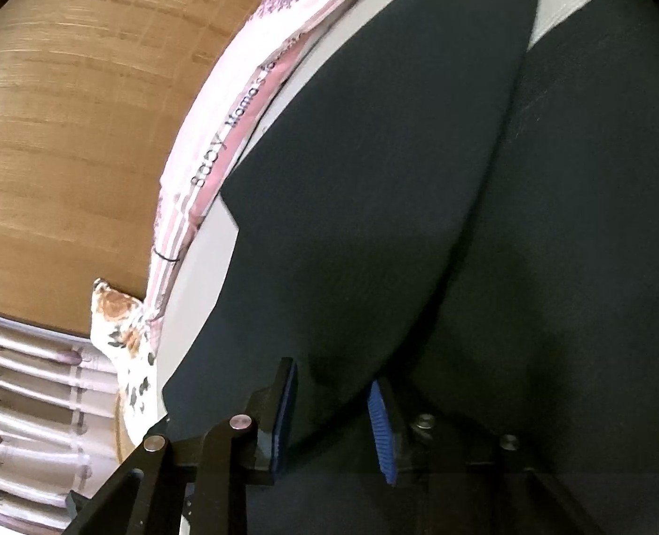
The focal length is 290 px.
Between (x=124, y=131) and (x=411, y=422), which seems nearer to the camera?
(x=411, y=422)

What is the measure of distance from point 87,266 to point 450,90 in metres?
0.981

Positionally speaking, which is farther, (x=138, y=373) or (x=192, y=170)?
(x=138, y=373)

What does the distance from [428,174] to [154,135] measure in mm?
589

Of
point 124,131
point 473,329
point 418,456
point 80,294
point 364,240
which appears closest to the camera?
point 418,456

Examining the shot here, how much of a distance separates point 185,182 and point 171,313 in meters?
0.304

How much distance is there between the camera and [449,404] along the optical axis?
0.089 meters

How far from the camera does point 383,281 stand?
0.395 feet

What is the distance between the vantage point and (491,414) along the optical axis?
77mm

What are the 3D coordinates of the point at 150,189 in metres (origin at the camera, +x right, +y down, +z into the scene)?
(-0.416, -0.192, 0.573)

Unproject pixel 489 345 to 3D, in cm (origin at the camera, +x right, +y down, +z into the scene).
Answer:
(5.5, 2.5, 8.6)

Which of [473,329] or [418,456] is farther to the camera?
[473,329]

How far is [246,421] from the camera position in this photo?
0.247 feet

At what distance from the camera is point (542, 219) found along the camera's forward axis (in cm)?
8.1

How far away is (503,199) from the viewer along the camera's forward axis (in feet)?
0.308

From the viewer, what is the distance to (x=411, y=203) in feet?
0.392

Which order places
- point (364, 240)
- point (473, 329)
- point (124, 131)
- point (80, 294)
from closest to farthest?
point (473, 329) → point (364, 240) → point (124, 131) → point (80, 294)

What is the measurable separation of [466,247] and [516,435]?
70 mm

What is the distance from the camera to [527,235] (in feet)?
0.278

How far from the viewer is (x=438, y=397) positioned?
0.093m

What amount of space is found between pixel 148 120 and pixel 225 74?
269mm

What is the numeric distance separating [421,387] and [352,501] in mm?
67

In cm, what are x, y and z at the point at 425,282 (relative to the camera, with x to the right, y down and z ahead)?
(3.7, 0.6, 10.8)
